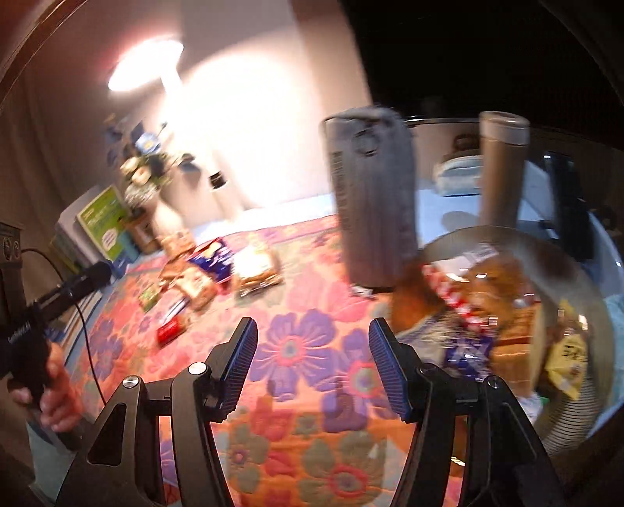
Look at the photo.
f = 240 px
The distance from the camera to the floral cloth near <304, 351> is 0.261 m.
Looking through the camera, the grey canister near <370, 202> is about 0.222 m away.
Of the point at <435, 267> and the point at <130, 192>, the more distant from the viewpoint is the point at <130, 192>.
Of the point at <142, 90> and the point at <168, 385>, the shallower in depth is the point at <168, 385>.
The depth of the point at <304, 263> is 0.377 m.
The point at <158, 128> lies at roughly 0.445 m from the camera.
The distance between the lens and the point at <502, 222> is 0.255 m.
